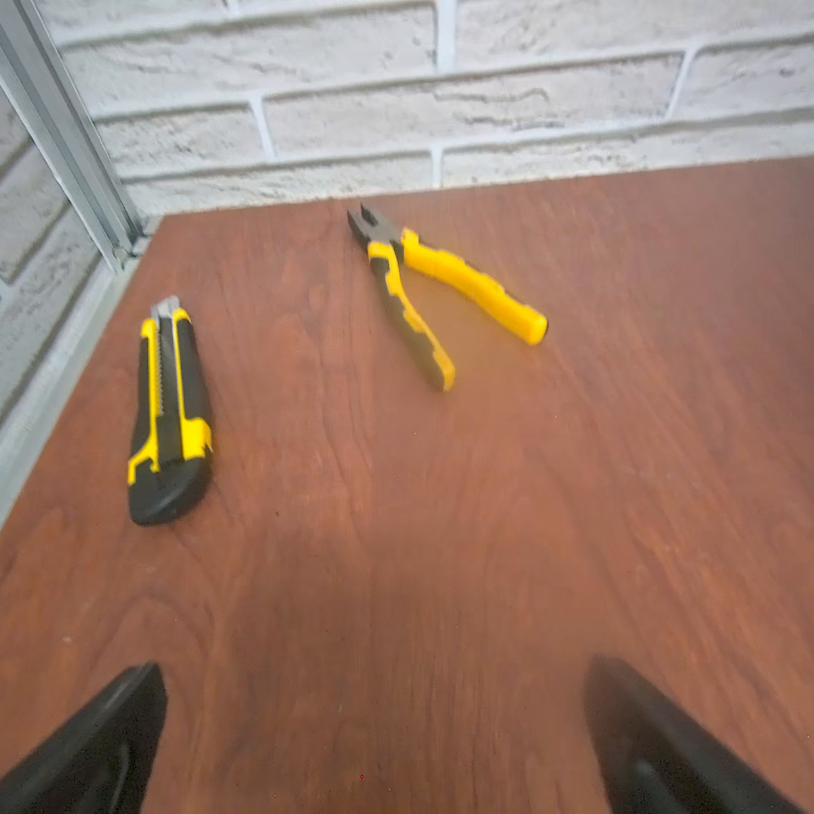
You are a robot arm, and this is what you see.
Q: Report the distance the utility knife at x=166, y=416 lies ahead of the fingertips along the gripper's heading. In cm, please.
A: Around 14.8 centimeters.
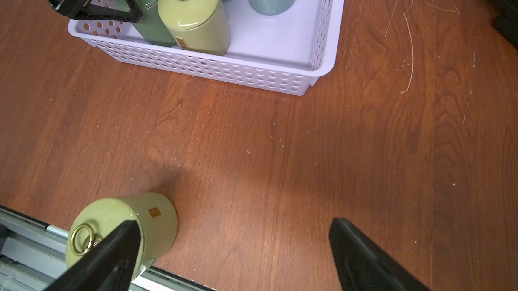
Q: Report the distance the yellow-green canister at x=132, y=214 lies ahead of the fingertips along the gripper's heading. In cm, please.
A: Around 6.9 centimeters.
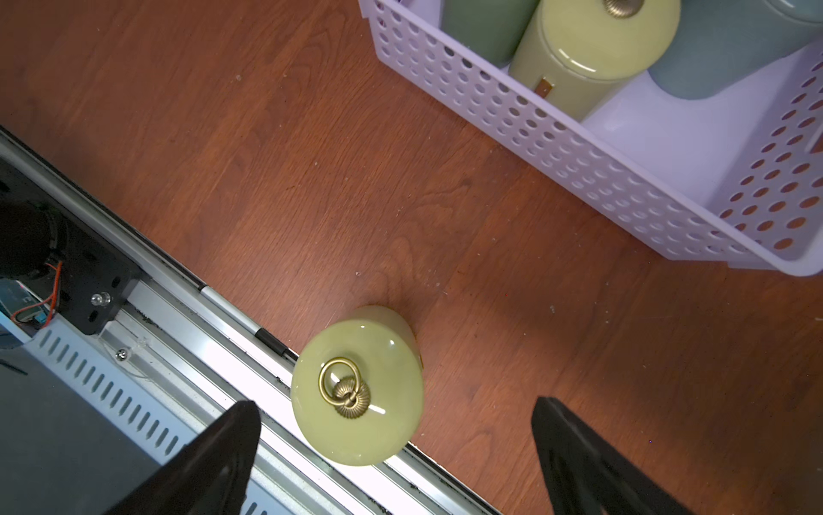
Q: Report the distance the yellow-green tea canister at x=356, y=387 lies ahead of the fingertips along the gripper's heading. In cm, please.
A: Around 4.7 centimeters.
